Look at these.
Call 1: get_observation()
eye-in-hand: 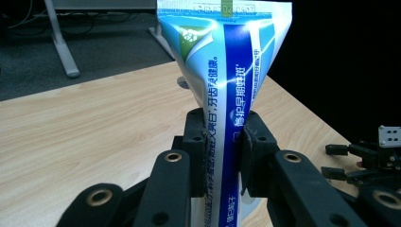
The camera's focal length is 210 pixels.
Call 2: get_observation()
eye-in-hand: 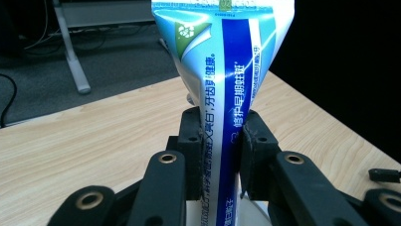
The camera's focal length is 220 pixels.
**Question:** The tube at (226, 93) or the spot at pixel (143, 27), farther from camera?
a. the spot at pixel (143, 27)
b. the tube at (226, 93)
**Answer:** a. the spot at pixel (143, 27)

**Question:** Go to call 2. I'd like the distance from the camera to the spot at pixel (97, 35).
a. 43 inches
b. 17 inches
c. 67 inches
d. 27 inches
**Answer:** c. 67 inches

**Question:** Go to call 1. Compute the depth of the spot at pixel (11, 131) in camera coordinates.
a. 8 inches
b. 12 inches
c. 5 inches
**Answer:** b. 12 inches

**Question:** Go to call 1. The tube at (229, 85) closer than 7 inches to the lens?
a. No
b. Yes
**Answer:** b. Yes

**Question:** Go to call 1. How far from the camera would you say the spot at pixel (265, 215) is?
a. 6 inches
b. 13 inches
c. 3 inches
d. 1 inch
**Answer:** b. 13 inches

